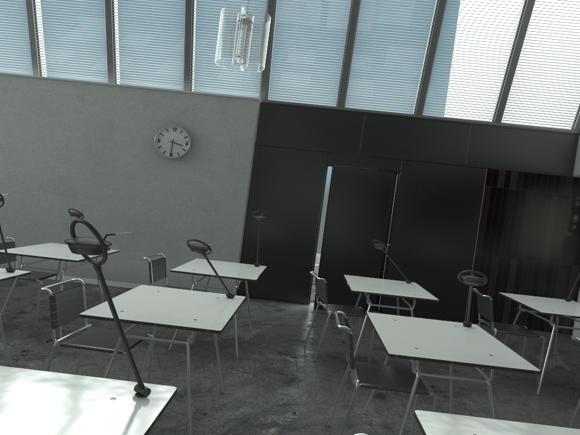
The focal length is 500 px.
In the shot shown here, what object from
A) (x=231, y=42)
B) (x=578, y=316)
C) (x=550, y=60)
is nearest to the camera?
(x=231, y=42)

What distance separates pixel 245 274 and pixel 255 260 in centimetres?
230

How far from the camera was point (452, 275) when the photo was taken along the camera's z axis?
6418 mm

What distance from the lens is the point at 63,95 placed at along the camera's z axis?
6.33 m

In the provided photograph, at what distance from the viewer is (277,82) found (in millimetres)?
6398

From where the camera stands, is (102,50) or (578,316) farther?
(102,50)

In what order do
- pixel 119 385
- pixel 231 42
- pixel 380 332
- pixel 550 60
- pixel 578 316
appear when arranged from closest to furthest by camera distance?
pixel 119 385 < pixel 380 332 < pixel 231 42 < pixel 578 316 < pixel 550 60

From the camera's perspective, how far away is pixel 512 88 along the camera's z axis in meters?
6.20

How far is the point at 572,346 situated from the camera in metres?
5.72

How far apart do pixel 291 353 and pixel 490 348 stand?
6.82 feet

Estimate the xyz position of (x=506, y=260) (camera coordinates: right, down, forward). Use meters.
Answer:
(2.74, 0.55, 6.36)

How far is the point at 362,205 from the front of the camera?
20.8 feet

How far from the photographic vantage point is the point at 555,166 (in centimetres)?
630

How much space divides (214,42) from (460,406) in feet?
16.3

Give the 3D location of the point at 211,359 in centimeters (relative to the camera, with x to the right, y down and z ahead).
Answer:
(-62, 113, 397)

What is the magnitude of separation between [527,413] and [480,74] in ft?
13.6

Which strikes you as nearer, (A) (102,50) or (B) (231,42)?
(B) (231,42)

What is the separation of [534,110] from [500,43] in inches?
36.7

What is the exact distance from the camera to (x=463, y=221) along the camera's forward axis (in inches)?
251

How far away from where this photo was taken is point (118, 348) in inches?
100

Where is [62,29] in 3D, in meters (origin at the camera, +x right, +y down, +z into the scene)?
(-2.88, -2.38, 6.34)

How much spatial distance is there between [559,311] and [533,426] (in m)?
2.77

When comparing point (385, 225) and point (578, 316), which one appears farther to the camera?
point (385, 225)
